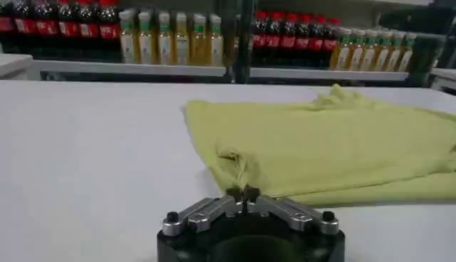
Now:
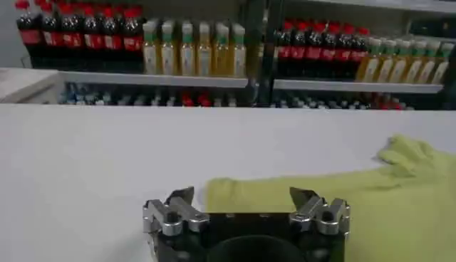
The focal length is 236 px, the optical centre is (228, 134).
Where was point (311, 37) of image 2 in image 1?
[286, 26]
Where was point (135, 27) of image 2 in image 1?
[111, 15]
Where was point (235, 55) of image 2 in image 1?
[212, 44]
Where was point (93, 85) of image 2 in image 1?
[70, 76]
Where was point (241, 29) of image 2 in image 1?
[217, 18]
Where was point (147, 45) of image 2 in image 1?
[125, 33]
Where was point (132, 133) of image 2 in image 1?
[103, 102]
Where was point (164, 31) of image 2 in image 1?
[141, 19]
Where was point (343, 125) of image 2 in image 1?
[307, 97]
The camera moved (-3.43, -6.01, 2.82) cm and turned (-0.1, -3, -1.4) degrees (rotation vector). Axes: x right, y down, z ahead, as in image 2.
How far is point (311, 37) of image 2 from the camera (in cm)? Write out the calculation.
In image 1: (286, 26)
Lens distortion: small
With the camera's turn undone = (286, 26) rotated by (0.1, 3, 1.4) degrees = (302, 26)
Parallax in y = 26 - 37 = -11 px
Pixels from centre = 26 - 134 = -108 px
Depth = (focal length × move down - pixels from centre × move ahead) / parallax = (236 × (-6.01) - (-108) × 2.82) / (-11) = (-1418.36 - (-304.56)) / (-11) = -1113.8 / (-11) = 101.3 cm
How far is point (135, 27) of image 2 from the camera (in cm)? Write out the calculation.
In image 1: (111, 15)
Lens distortion: small
With the camera's turn undone = (111, 15) rotated by (0.1, 3, 1.4) degrees = (129, 15)
Parallax in y = 15 - 27 = -12 px
Pixels from centre = 15 - 134 = -119 px
Depth = (focal length × move down - pixels from centre × move ahead) / parallax = (236 × (-6.01) - (-119) × 2.82) / (-12) = (-1418.36 - (-335.58)) / (-12) = -1082.78 / (-12) = 90.2 cm
